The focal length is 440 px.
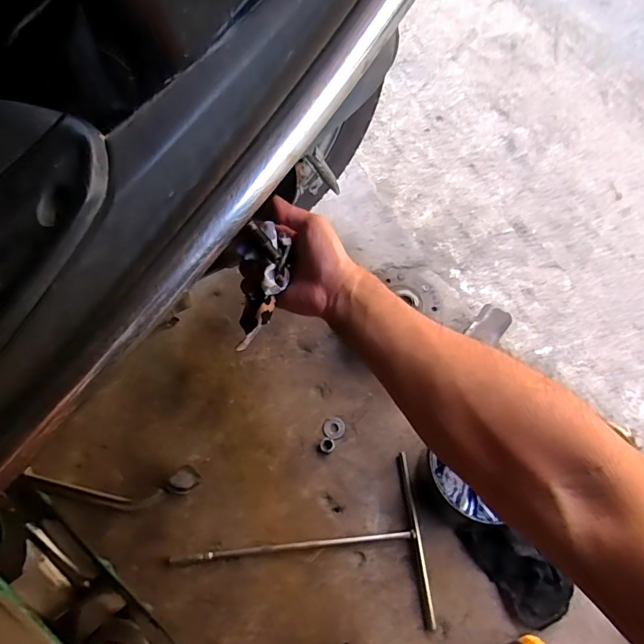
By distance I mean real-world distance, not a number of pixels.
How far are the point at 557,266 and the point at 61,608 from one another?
0.822 m

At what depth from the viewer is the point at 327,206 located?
0.749 m

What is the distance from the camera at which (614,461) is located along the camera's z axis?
0.237m

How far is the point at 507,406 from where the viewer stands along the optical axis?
0.902 ft

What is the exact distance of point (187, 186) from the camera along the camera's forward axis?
6.92 inches

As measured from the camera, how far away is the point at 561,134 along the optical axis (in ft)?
3.071

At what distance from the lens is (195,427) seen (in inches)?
23.36

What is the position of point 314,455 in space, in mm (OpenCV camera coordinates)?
(-10, 177, 576)

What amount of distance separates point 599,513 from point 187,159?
264mm

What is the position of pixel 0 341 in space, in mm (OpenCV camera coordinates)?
(-118, 7, 160)

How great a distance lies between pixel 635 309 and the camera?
0.731 metres

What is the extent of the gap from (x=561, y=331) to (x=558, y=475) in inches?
19.99

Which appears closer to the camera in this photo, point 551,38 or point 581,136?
point 581,136

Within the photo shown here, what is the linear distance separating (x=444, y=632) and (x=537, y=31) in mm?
1418

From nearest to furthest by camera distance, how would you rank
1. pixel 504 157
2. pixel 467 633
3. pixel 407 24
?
pixel 467 633 < pixel 504 157 < pixel 407 24

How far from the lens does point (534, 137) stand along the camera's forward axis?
0.911 m

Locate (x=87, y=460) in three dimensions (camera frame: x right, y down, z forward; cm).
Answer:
(-31.0, 18.4, 57.7)

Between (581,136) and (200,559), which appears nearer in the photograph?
(200,559)

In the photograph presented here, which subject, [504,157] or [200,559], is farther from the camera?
[504,157]

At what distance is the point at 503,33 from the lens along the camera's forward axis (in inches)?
44.88

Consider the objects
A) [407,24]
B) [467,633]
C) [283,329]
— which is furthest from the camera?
[407,24]

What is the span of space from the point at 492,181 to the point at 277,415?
597 mm

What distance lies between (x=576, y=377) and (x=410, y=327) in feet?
1.463
